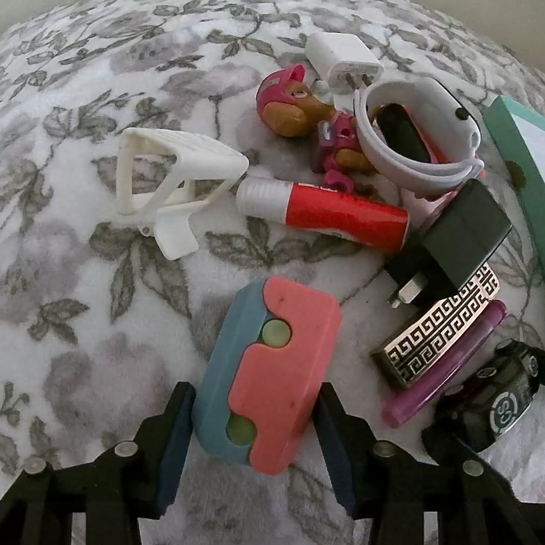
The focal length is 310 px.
1. I need the width of the pink-and-blue block at 270,368. No need to be exact.
I'd estimate 40 millimetres.
2. Next: overall length of the pink-and-blue block at 270,368. No need to be exact.
67 millimetres or so.
3. Is it the pup toy at 314,114 or the pink-and-blue block at 270,368 that's farther from the camera?
The pup toy, I'd say.
4. In this picture, how far from the camera is the red glue stick at 323,212? No need to be exact.
120 millimetres.
5. For this photo, is the white charger at 344,59 or the white watch at 420,131 closer to the camera?
The white watch is nearer the lens.
